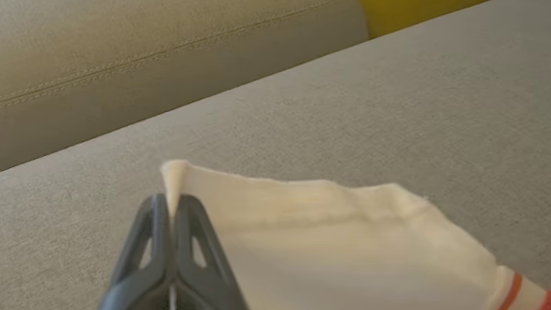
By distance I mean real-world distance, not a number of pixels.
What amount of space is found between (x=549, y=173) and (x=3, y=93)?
1.383 ft

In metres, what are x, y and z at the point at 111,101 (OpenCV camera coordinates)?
(-0.161, -0.054, 0.435)

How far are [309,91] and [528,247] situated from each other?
174 mm

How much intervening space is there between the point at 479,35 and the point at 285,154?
0.25 meters

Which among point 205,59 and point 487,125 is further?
point 205,59

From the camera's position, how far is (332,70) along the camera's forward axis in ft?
1.30

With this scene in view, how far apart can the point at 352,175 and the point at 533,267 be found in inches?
3.73

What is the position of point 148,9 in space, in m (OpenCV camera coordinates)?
(-0.135, -0.158, 0.482)

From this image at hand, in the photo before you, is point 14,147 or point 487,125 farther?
point 14,147

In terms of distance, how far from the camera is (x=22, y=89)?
1.303 feet

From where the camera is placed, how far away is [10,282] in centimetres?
20.6

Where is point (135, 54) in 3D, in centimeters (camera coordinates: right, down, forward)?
(-14.0, -10.3, 45.2)

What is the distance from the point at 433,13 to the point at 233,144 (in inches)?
17.66

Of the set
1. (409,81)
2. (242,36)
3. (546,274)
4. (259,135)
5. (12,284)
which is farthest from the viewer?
(242,36)

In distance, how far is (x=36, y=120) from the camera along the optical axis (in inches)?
15.75

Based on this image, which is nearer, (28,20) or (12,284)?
(12,284)

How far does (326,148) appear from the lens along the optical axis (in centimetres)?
29.7

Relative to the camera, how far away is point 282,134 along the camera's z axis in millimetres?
311

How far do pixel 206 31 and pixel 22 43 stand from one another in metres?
0.19

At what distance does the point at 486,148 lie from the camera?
0.998 ft

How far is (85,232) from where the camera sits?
0.23 metres

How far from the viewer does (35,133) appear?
0.40 m

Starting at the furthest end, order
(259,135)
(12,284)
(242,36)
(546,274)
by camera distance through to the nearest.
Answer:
(242,36) > (259,135) > (546,274) > (12,284)
